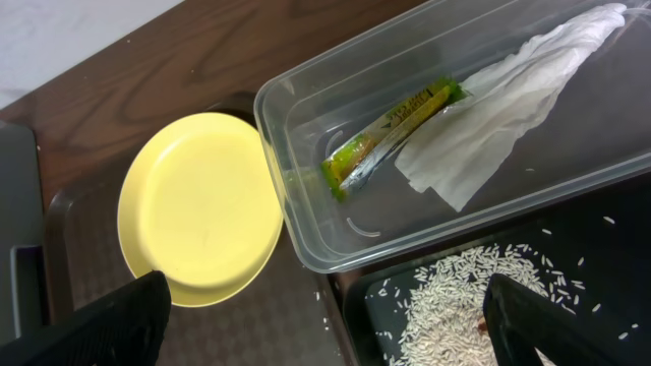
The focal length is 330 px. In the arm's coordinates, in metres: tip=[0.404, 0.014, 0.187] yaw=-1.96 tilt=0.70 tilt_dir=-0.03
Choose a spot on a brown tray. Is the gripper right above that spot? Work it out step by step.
Brown tray: at (262, 328)
Spot straight below the gripper: (389, 270)
Gap right in the picture ≈ -0.114 m
Gap up in the picture ≈ -0.052 m
Picture right, in the arm's axes = (cos(yaw), sin(yaw)) = (cos(-1.96), sin(-1.96)) = (-0.379, -0.925)
Picture up, in the arm's axes = (-sin(yaw), cos(yaw)) = (0.925, -0.379)
Move = gap right × picture right + gap up × picture up = -0.114 × (-0.379, -0.925) + (-0.052) × (0.925, -0.379) = (-0.005, 0.125) m
New position = tip + move = (0.404, 0.014) + (-0.005, 0.125) = (0.399, 0.139) m
Distance to move = √((-0.005)² + 0.125²) = 0.125 m
Lined up (within 0.02 m)? 0.125 ≥ 0.02, so no
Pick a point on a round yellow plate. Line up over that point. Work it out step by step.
Round yellow plate: at (199, 215)
Spot straight below the gripper: (389, 270)
Gap right in the picture ≈ -0.185 m
Gap up in the picture ≈ 0.051 m
Picture right, in the arm's axes = (cos(yaw), sin(yaw)) = (cos(-1.96), sin(-1.96)) = (-0.379, -0.925)
Picture up, in the arm's axes = (-sin(yaw), cos(yaw)) = (0.925, -0.379)
Move = gap right × picture right + gap up × picture up = -0.185 × (-0.379, -0.925) + 0.051 × (0.925, -0.379) = (0.117, 0.152) m
New position = tip + move = (0.404, 0.014) + (0.117, 0.152) = (0.521, 0.166) m
Distance to move = √(0.117² + 0.152²) = 0.192 m
Already lined up (within 0.02 m)? 0.192 ≥ 0.02, so no
